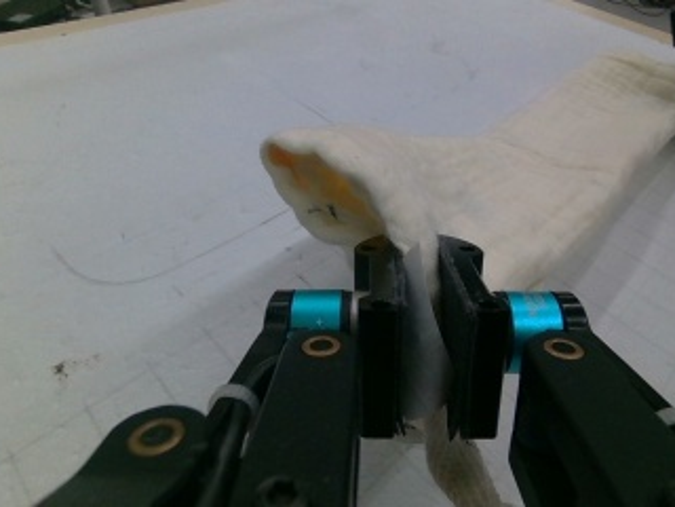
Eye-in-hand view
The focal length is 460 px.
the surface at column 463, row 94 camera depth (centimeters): 29.6
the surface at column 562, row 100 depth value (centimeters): 26.2
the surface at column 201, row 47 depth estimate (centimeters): 31.9
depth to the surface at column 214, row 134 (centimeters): 24.5
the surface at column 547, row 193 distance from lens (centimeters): 19.6
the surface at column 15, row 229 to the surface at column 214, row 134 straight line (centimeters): 9.9
